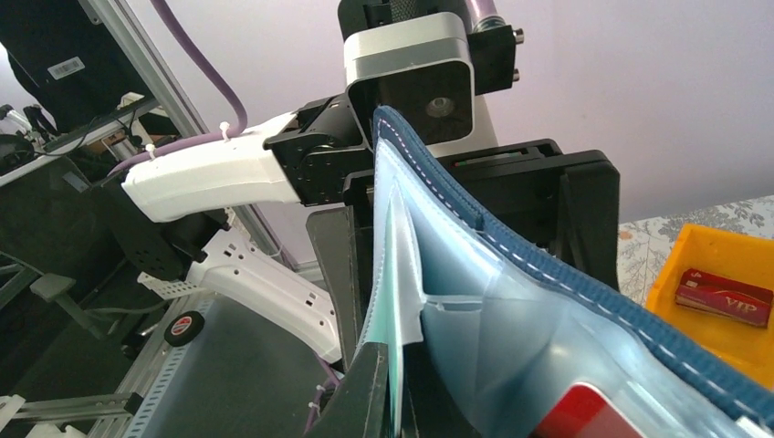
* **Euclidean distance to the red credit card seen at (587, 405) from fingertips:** 43 millimetres.
